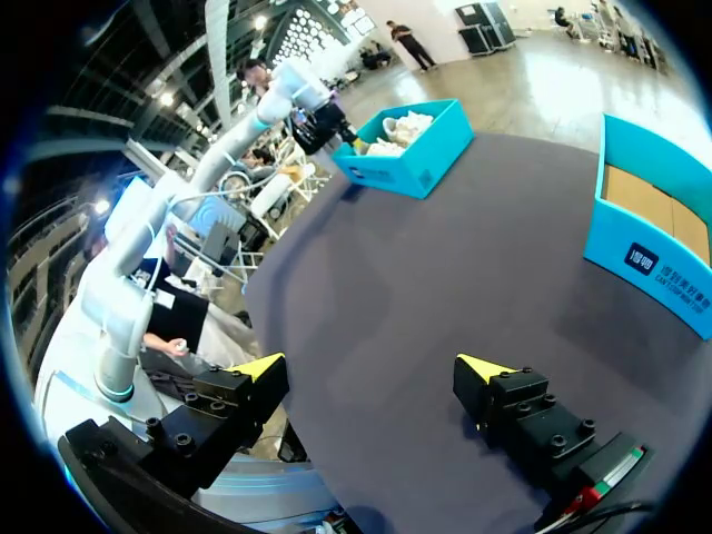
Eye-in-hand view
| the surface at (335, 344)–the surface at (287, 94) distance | 69.2cm |
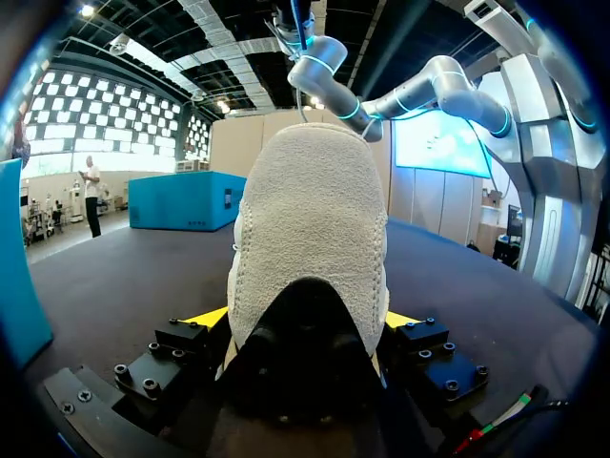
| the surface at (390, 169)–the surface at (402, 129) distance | 48.5cm |
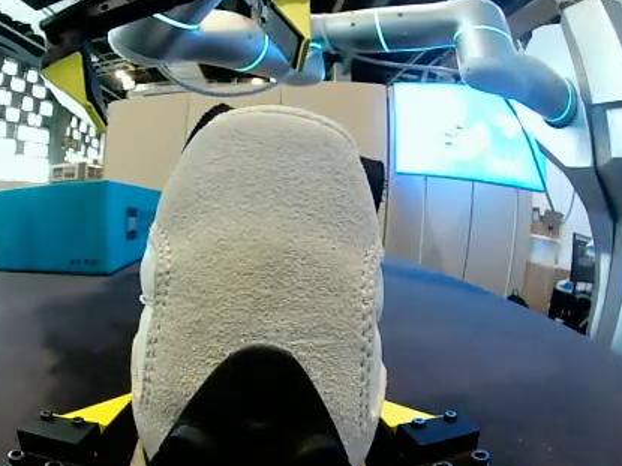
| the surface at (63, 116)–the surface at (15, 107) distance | 108.8cm |
